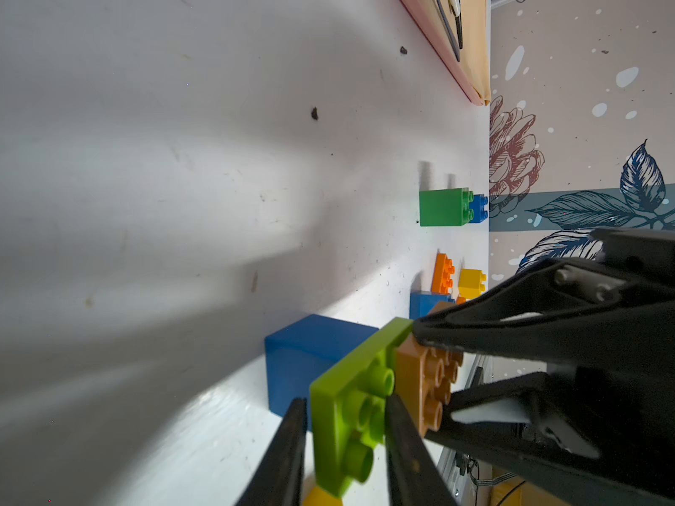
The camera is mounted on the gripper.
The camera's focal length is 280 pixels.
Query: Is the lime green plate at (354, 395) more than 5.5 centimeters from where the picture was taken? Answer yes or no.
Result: yes
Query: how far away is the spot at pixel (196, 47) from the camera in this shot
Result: roughly 9.0 centimeters
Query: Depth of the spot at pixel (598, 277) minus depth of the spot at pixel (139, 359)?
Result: roughly 3.0 centimeters
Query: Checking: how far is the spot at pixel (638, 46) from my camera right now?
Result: roughly 52.8 centimeters
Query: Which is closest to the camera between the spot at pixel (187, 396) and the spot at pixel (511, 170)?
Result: the spot at pixel (187, 396)
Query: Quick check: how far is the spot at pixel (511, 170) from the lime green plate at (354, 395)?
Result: roughly 76.4 centimeters
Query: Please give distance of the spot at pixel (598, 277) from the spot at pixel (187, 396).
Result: roughly 15.8 centimeters
